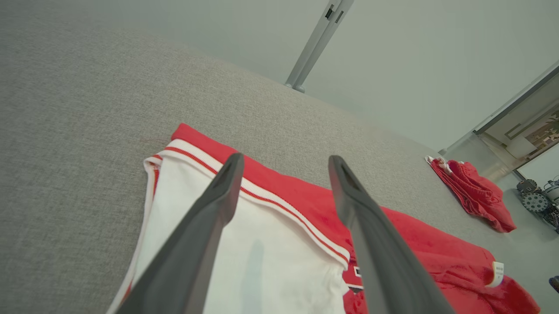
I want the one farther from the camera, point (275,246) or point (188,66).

point (188,66)

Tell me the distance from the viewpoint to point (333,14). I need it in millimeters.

593 mm

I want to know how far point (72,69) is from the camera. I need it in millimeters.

190 mm

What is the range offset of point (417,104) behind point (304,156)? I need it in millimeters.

622 mm

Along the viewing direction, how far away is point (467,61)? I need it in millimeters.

760 mm

